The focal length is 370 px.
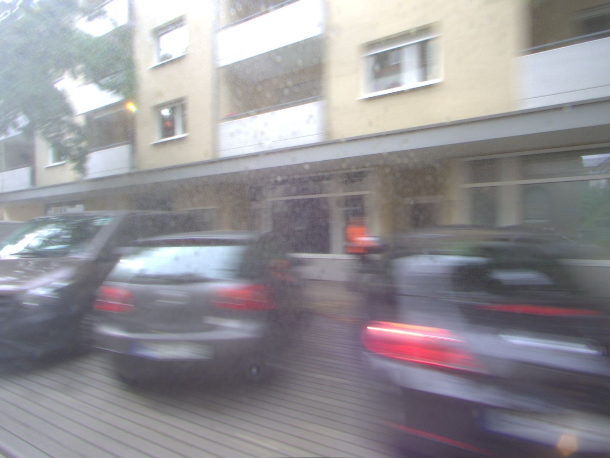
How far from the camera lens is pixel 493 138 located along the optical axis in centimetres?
686

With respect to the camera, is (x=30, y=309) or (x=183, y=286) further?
(x=30, y=309)

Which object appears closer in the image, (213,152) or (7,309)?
(7,309)

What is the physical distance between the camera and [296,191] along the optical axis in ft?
48.7

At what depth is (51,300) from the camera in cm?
426

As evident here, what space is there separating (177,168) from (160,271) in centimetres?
832

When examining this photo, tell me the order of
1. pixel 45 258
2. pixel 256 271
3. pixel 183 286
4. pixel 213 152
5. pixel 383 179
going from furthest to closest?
1. pixel 213 152
2. pixel 383 179
3. pixel 45 258
4. pixel 256 271
5. pixel 183 286

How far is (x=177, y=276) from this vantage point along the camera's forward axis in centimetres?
351

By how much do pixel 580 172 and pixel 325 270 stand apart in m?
6.15

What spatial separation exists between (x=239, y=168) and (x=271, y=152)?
1.18 m

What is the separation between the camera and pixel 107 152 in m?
15.4

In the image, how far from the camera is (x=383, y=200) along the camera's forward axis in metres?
9.54

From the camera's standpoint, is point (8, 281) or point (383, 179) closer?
point (8, 281)

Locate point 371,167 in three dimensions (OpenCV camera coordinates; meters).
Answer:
(1.74, -1.52, 9.69)

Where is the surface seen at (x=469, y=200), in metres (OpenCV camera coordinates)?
(3.76, -0.63, 8.48)

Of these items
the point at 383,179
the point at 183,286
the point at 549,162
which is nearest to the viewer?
the point at 183,286

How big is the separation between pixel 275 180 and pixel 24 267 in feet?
24.7

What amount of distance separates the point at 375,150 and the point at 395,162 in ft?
4.40

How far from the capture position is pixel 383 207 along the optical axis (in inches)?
375

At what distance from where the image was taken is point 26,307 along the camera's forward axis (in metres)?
4.19

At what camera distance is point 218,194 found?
40.9 feet

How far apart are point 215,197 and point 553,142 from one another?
31.6 feet

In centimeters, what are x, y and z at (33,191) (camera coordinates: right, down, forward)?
(-1196, -160, 1669)
